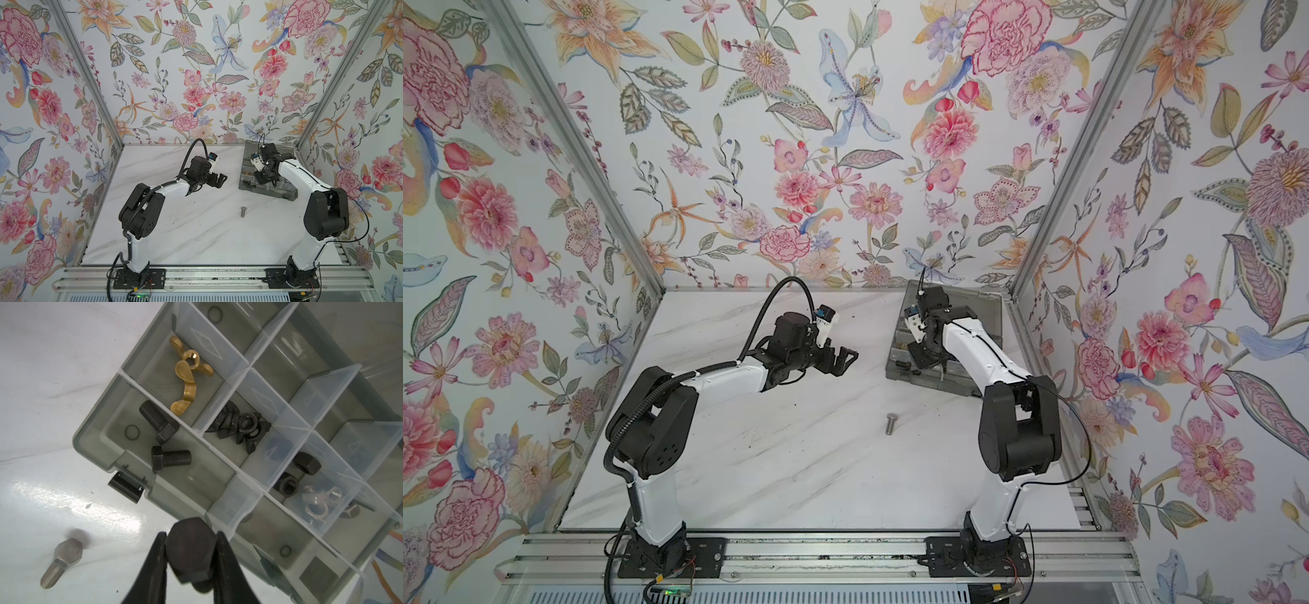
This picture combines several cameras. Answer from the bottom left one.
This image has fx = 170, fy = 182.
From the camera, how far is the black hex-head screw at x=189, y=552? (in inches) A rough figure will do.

3in.

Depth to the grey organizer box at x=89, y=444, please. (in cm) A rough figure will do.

13cm.

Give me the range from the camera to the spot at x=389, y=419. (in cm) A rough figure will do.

18cm.

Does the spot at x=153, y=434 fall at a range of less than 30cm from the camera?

Yes.

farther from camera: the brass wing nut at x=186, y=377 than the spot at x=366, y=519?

No.

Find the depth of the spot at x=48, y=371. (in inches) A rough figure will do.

6in.

